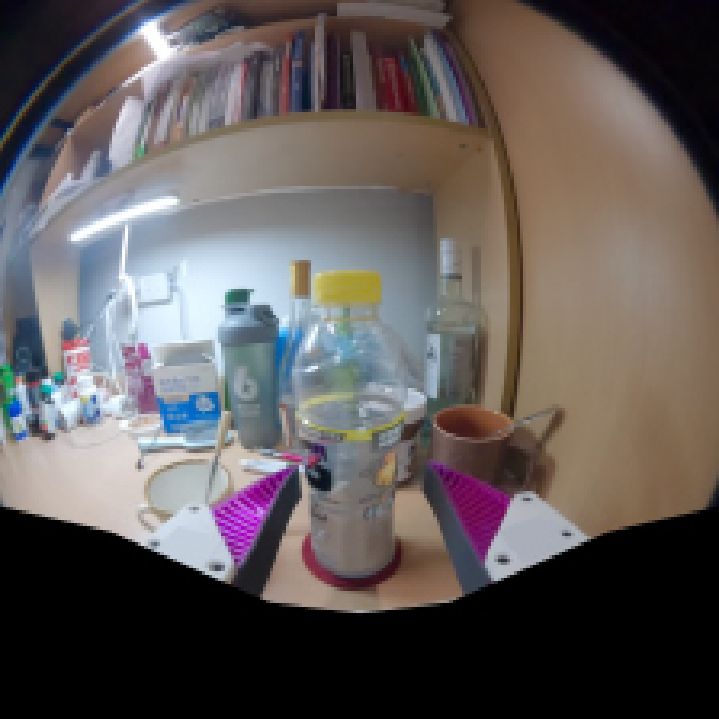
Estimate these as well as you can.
[request] Splitting the picture with one vertical line so the yellow cap @ x=341, y=287 and the brown mug land on different sides, which side gets the brown mug: right or left?
[reply] Right
[request] Imagine walking toward the camera from a point far beyond both objects along its line of sight. Which would you reach first, the brown mug or the bottle @ x=348, y=377?
[reply] The brown mug
[request] To move the yellow cap @ x=341, y=287 onto the spot of the brown mug by the shortest path, which way does it go in the image, right or left?
[reply] Right
[request] Rebuilding this photo as paper cutout layers, should the brown mug be placed behind the bottle @ x=348, y=377?
[reply] Yes
